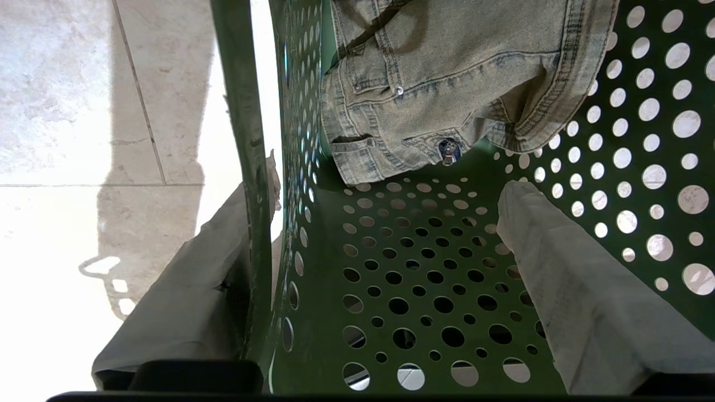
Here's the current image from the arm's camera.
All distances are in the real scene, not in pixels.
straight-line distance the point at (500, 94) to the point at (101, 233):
56 cm
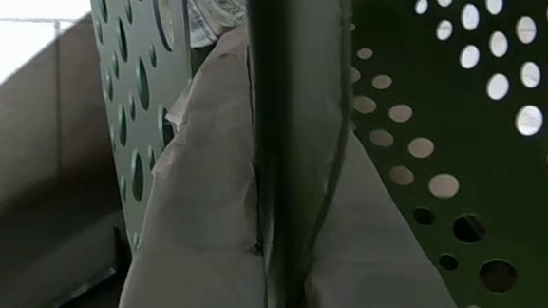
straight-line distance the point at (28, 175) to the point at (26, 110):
8 cm
